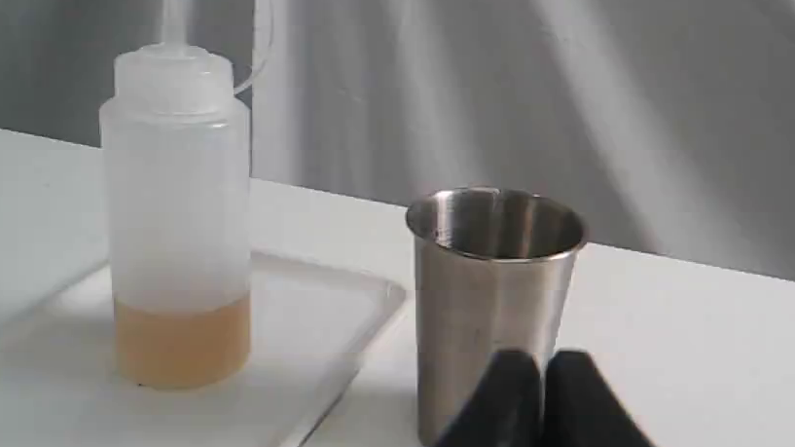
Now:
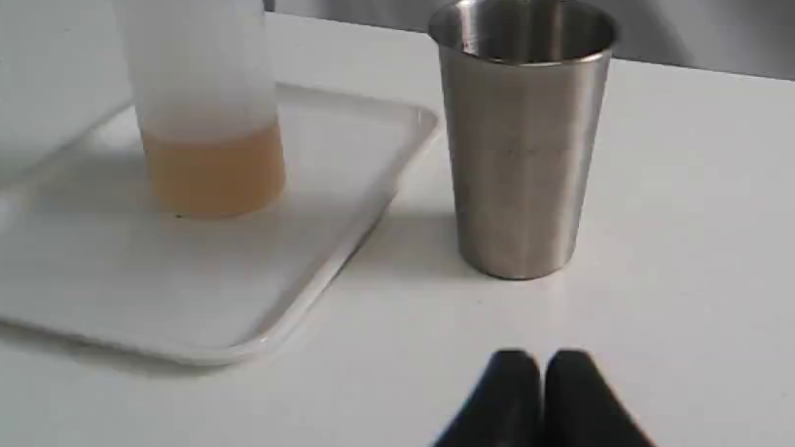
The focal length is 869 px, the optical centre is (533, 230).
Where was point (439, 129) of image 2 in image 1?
[407, 305]
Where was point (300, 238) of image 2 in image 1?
[260, 412]
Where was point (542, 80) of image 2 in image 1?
[511, 275]
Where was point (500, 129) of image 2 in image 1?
[468, 318]
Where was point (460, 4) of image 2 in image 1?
[438, 195]
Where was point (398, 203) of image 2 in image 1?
[361, 379]
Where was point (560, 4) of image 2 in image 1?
[532, 201]
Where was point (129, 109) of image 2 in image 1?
[103, 271]
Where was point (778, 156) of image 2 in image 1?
[734, 348]
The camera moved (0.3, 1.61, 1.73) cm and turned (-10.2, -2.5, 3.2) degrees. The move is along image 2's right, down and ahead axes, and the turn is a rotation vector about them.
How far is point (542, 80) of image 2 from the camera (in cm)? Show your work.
Match in image 1: (511, 275)
Lens distortion: small
With the camera's turn undone = (511, 275) rotated by (10.2, 2.5, -3.2) degrees = (547, 120)
Shift in y = 120 - 80 = 40 px
Pixels from centre = 120 - 230 = -110 px
Depth = (focal length * move down - pixels from centre * move ahead) / shift = (869 * 1.61 - (-110) * 1.73) / 40 = (1399.09 - (-190.3)) / 40 = 1589.39 / 40 = 39.7 cm
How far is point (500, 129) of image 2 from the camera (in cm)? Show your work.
Match in image 1: (468, 318)
Lens distortion: small
With the camera's turn undone = (468, 318) rotated by (10.2, 2.5, -3.2) degrees = (507, 165)
Shift in y = 165 - 129 = 36 px
Pixels from centre = 165 - 230 = -65 px
Depth = (focal length * move down - pixels from centre * move ahead) / shift = (869 * 1.61 - (-65) * 1.73) / 36 = (1399.09 - (-112.45)) / 36 = 1511.54 / 36 = 42.0 cm
